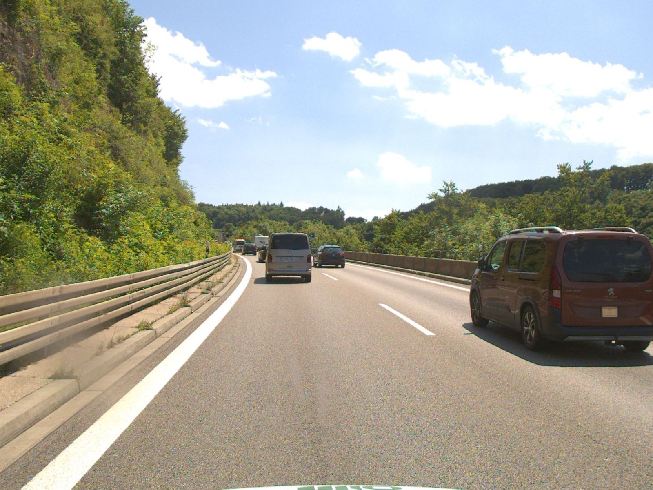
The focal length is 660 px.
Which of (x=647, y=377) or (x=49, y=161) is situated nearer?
(x=647, y=377)

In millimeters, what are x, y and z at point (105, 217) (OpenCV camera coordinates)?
(-5803, -693, 17224)

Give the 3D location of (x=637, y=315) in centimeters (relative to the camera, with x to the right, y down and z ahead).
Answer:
(414, 89, 886)

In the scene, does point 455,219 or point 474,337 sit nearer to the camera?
point 474,337

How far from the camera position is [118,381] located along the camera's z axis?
7.30 m

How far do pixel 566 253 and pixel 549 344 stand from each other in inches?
50.5

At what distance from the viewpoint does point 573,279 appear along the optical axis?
8.92m

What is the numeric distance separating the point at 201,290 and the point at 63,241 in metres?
6.74

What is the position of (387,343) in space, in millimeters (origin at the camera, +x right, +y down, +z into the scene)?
(959, 1468, 10376)

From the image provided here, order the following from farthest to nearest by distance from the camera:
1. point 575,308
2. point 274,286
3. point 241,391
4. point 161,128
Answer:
1. point 161,128
2. point 274,286
3. point 575,308
4. point 241,391

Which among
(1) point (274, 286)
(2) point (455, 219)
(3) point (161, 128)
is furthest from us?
(3) point (161, 128)

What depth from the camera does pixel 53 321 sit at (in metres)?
7.81

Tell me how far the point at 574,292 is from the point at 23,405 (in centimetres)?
677

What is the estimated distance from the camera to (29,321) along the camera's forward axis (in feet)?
23.1

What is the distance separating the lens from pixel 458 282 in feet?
89.1

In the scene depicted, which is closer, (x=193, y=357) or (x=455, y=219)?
(x=193, y=357)

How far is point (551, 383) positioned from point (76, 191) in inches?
517

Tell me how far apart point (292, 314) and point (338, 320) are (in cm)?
143

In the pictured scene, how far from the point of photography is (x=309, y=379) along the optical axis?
7558 millimetres

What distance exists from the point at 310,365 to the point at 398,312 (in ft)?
22.8

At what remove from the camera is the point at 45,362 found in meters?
7.63

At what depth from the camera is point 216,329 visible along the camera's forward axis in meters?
11.8

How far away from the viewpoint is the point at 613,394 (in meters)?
7.00
